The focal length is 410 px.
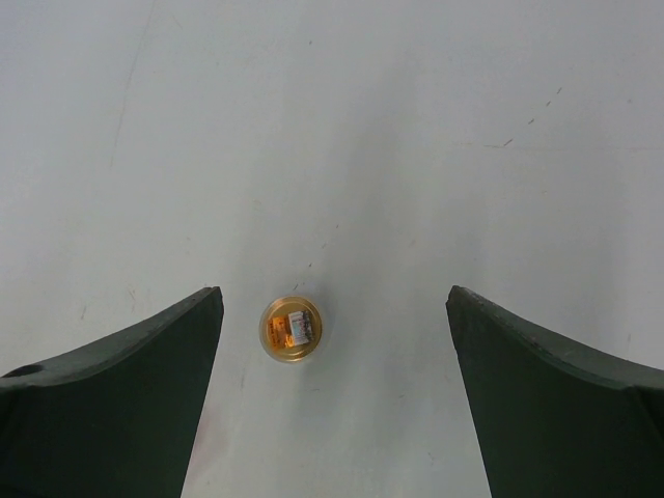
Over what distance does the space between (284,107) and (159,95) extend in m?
0.111

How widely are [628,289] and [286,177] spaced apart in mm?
208

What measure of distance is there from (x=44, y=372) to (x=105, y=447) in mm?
18

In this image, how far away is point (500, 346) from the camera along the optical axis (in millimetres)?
104

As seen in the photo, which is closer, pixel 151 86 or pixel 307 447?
pixel 307 447

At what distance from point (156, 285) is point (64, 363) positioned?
0.203m

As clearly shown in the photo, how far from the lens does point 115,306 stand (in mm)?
276

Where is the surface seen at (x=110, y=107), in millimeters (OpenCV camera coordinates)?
(-186, -118, 329)

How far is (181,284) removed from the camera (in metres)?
0.269

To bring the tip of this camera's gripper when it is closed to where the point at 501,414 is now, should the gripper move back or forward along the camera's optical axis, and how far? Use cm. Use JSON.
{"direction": "back", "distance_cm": 4.6}

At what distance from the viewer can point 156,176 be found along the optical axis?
0.978ft

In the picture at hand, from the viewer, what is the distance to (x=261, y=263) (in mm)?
260

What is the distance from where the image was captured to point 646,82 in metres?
0.235

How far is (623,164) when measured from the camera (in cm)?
22.6

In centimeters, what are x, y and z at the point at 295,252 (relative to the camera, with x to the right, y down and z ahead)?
(-2.6, 0.1, 25.7)

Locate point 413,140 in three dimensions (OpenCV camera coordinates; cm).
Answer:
(4.9, -7.1, 25.9)

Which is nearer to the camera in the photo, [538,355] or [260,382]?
[538,355]

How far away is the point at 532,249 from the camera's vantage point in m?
0.224

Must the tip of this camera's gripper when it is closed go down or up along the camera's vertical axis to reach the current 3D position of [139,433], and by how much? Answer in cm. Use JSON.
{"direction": "down", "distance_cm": 2.4}

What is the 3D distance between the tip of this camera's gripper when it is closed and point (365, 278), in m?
0.094

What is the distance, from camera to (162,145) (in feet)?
1.001

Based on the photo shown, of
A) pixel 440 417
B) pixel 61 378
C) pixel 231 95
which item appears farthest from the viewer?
pixel 231 95

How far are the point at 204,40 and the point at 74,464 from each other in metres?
0.335

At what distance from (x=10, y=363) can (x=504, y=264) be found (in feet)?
1.101

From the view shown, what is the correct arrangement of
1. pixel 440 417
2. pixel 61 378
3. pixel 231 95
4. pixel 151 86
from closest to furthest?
pixel 61 378
pixel 440 417
pixel 231 95
pixel 151 86

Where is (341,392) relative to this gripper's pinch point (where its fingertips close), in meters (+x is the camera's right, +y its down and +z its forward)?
(0.004, 0.062, 0.077)

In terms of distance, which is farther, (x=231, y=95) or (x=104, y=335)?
(x=231, y=95)
